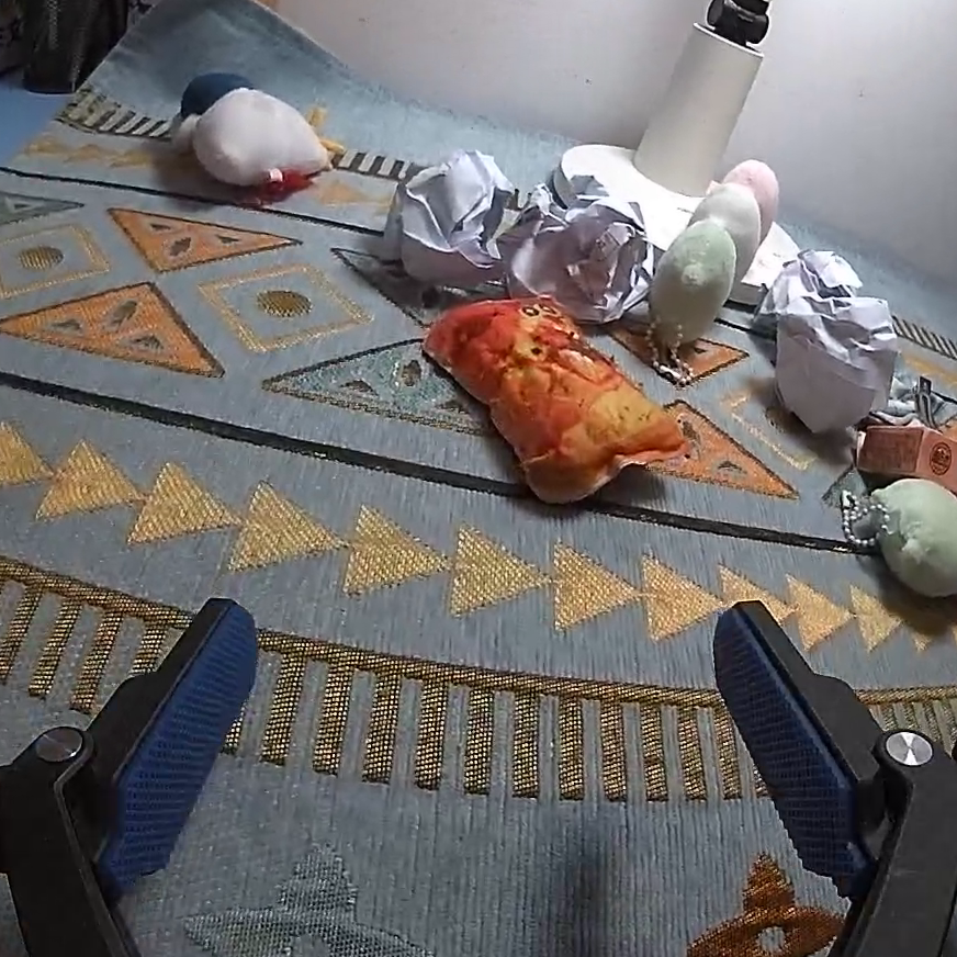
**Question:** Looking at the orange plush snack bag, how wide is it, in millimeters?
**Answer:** 39 millimetres

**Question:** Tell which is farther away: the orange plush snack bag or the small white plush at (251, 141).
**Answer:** the small white plush

